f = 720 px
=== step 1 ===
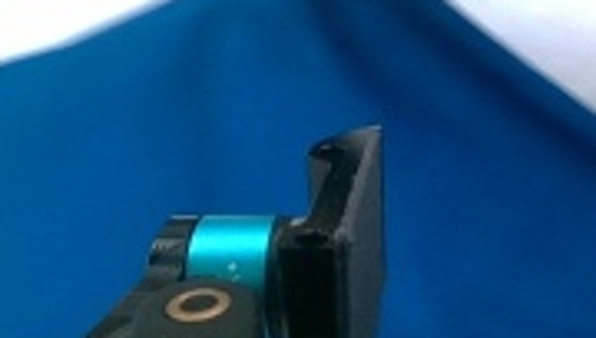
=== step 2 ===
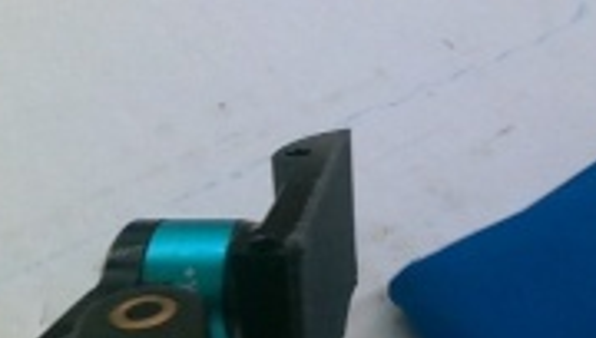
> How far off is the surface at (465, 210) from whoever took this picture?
About 18.3cm
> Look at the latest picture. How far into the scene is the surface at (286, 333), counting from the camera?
About 7.9cm
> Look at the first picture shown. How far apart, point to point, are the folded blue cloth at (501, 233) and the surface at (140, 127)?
About 10.5cm
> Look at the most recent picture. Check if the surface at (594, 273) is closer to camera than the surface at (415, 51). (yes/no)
Yes
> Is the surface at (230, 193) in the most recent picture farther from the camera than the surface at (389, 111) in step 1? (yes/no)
No
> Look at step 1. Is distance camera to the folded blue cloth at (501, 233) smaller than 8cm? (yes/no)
No
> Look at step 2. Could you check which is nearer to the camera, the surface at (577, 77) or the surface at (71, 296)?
The surface at (71, 296)
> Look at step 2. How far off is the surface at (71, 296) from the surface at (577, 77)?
About 16.0cm
